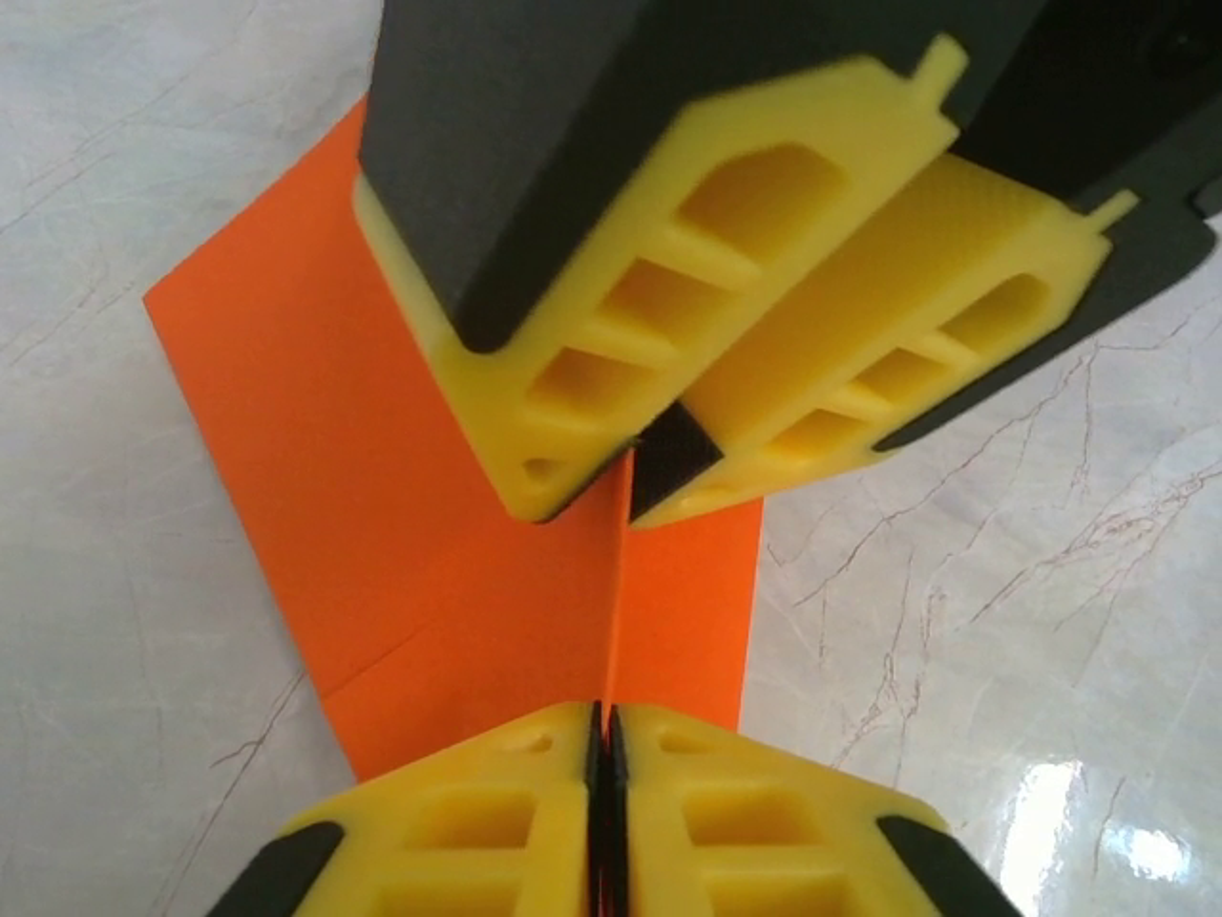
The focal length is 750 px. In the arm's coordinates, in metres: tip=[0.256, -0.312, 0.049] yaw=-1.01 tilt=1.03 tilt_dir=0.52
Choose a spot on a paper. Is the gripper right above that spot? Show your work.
Paper: pixel (459, 478)
Going straight down, the gripper lands at: (590, 791)
Error right in the image ≈ -0.024 m
Error up in the image ≈ 0.047 m
Image right, in the arm's axes = (cos(yaw), sin(yaw)) = (cos(-1.01), sin(-1.01)) = (0.532, -0.847)
Image up, in the arm's axes = (-sin(yaw), cos(yaw)) = (0.847, 0.532)
Move = error right × image right + error up × image up = -0.024 × (0.532, -0.847) + 0.047 × (0.847, 0.532) = (0.027, 0.045) m
Goal = tip + move = (0.256, -0.312) + (0.027, 0.045) = (0.283, -0.267) m
Length of the move = √(0.027² + 0.045²) = 0.052 m
Lined up (within 0.02 m)? 0.052 ≥ 0.02, so no
